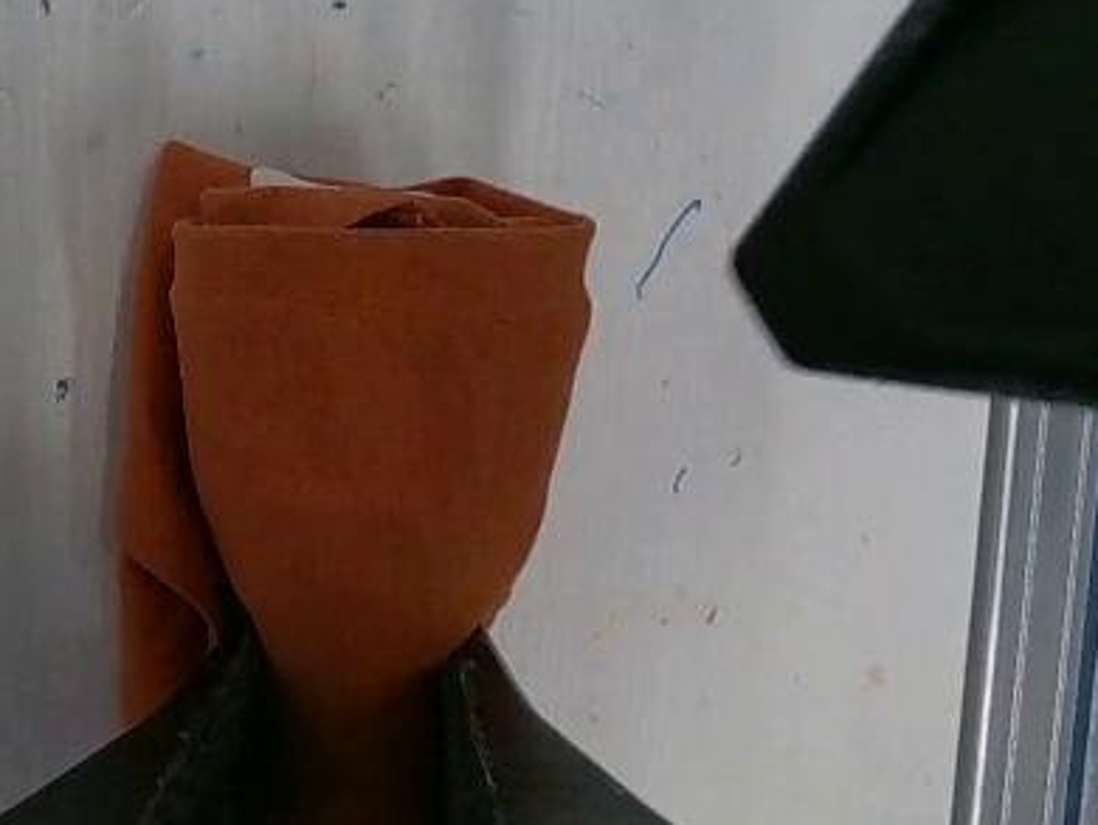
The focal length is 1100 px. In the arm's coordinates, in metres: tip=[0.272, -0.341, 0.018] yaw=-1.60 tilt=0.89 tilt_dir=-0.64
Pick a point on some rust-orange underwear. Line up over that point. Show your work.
Rust-orange underwear: at (381, 420)
Going straight down, the gripper lands at: (307, 613)
Error right in the image ≈ -0.013 m (as if seen from straight overhead; perspective puts the point's pixel right of the landing spot)
Error up in the image ≈ 0.033 m
Image right, in the arm's axes = (cos(yaw), sin(yaw)) = (cos(-1.60), sin(-1.60)) = (-0.029, -1.000)
Image up, in the arm's axes = (-sin(yaw), cos(yaw)) = (1.000, -0.029)
Move = error right × image right + error up × image up = -0.013 × (-0.029, -1.000) + 0.033 × (1.000, -0.029) = (0.033, 0.012) m
Goal = tip + move = (0.272, -0.341) + (0.033, 0.012) = (0.305, -0.329) m
Length of the move = √(0.033² + 0.012²) = 0.035 m
Lined up before moving (within 0.02 m)? 0.035 ≥ 0.02, so no
